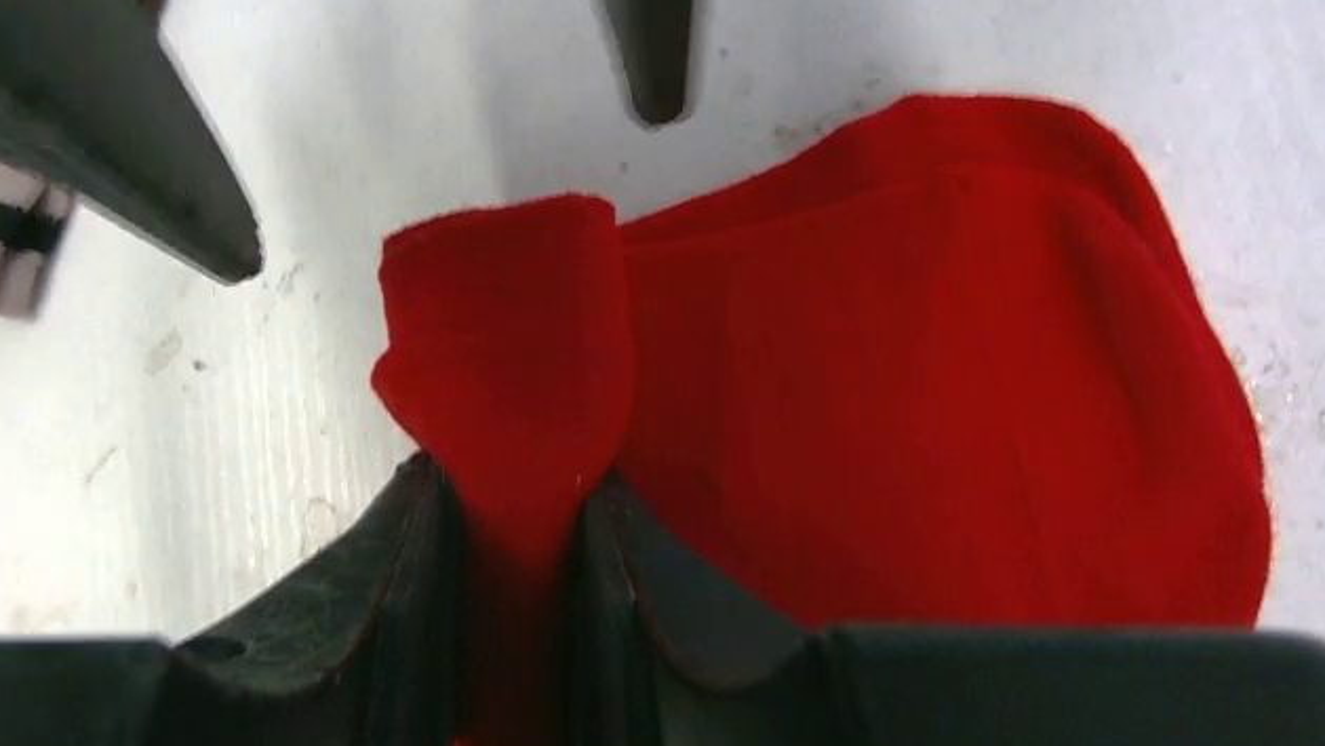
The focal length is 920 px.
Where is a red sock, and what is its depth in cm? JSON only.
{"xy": [883, 355], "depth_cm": 13.7}
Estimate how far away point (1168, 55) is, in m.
0.134
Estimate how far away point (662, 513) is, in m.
0.146
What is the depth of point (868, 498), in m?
0.135
